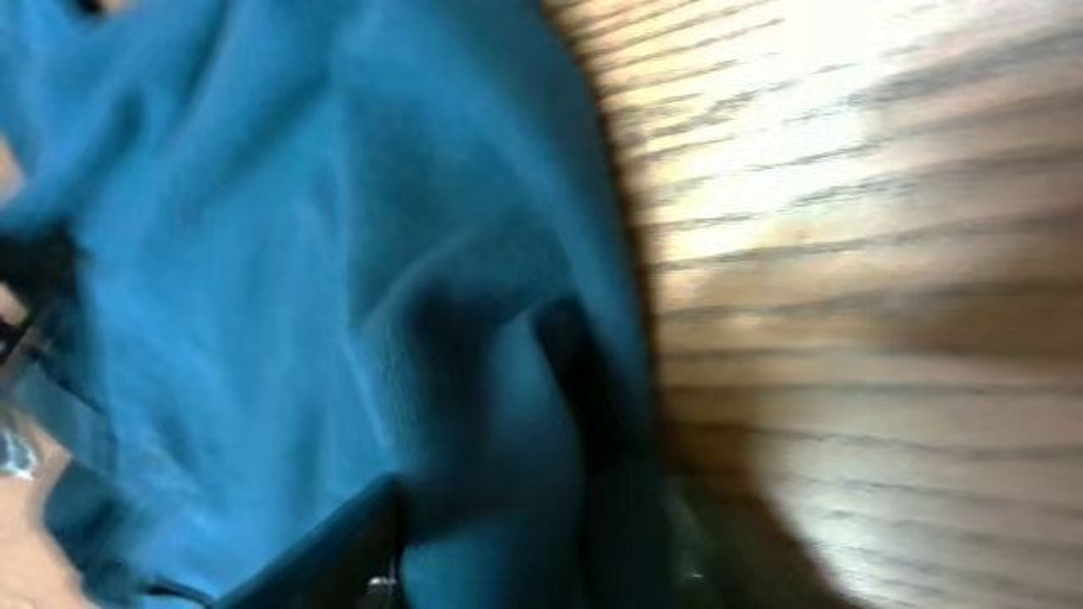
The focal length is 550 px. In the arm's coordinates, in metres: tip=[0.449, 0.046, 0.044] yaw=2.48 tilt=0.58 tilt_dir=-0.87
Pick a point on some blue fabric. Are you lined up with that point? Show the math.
Blue fabric: at (437, 323)
Spot straight below the gripper: (640, 398)
Error right in the picture ≈ -0.047 m
Error up in the picture ≈ 0.014 m
Picture right, in the arm's axes = (cos(yaw), sin(yaw)) = (cos(2.48), sin(2.48)) = (-0.789, 0.614)
Picture up, in the arm's axes = (-sin(yaw), cos(yaw)) = (-0.614, -0.789)
Move = error right · picture right + error up · picture up = -0.047 · (-0.789, 0.614) + 0.014 · (-0.614, -0.789) = (0.028, -0.040) m
Target = tip + move = (0.449, 0.046) + (0.028, -0.040) = (0.477, 0.006) m
Length of the move = √(0.028² + (-0.040)²) = 0.049 m
Lined up (within 0.02 m)? 0.049 ≥ 0.02, so no
